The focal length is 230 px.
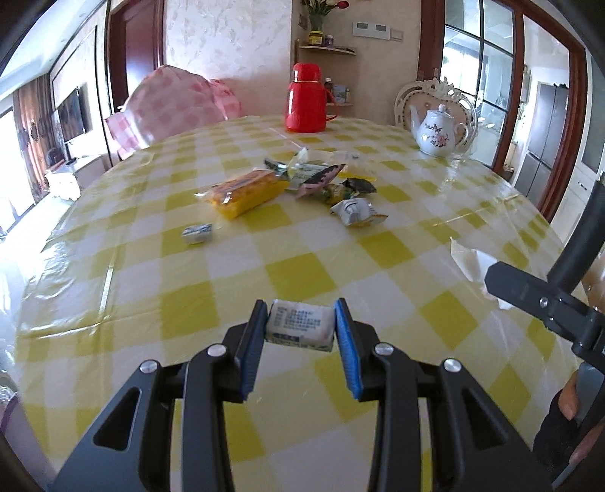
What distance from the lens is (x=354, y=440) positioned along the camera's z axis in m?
0.114

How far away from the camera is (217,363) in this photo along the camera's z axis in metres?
0.069

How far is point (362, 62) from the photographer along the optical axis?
1102 millimetres

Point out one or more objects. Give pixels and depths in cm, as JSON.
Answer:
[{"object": "flowered white teapot", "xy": [439, 131], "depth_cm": 52.9}, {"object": "white packet", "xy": [357, 212], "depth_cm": 27.8}, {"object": "red thermos", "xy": [306, 98], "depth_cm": 60.6}, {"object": "yellow pack", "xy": [248, 191], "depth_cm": 29.5}, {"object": "small white wrapped snack", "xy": [299, 326], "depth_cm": 10.8}, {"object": "yellow-checked table", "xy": [303, 265], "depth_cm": 23.9}]

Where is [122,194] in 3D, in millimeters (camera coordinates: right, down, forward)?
(-370, -113, 364)

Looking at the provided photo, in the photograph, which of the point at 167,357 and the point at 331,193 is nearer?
the point at 167,357

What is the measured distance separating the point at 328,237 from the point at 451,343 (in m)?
0.180

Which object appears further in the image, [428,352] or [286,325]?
[428,352]

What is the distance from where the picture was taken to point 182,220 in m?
0.293

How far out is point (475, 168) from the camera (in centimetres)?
58.8

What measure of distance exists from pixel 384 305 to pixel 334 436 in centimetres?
12.5

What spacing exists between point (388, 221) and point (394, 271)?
98 millimetres

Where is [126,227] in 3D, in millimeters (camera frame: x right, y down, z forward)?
(-269, -34, 281)

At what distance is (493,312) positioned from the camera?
0.190 metres

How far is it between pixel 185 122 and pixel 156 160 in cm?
64.7

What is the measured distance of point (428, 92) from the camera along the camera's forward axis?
104.2 cm

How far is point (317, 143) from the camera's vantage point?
578mm

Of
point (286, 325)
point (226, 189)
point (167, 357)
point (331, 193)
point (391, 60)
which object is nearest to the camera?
point (286, 325)
